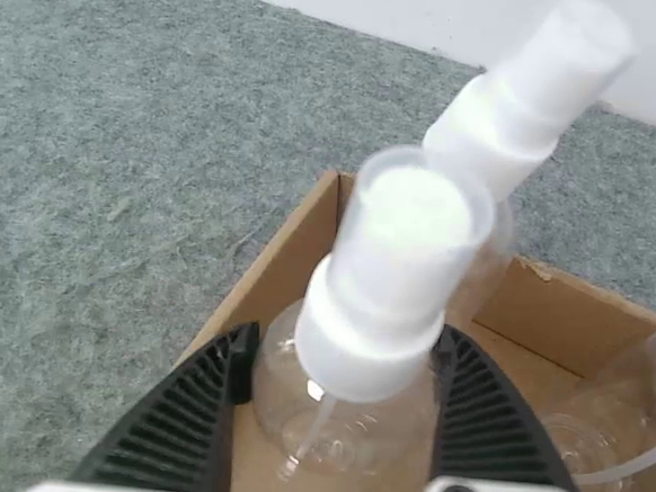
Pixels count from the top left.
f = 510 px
[request] From this vantage point, how far off is the spot at (200, 139) in inches? Roughly is fine.
[reply] It's roughly 13 inches from the lens.
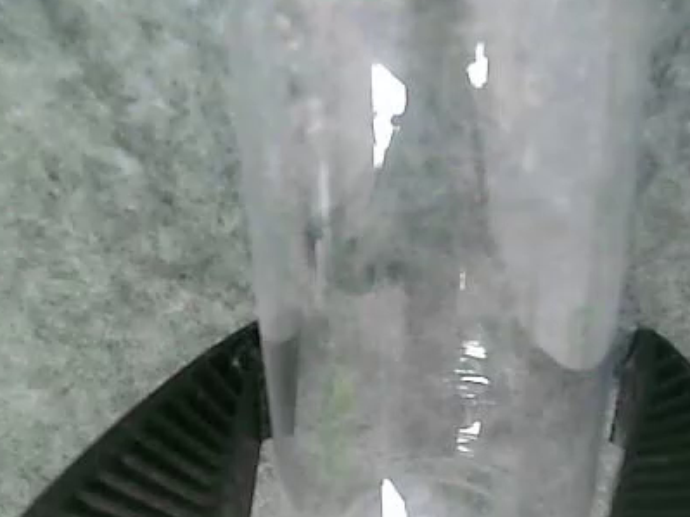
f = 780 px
[request] From this vantage point, how far off is the spot at (165, 374) in inches? Roughly is fine.
[reply] It's roughly 5 inches from the lens.
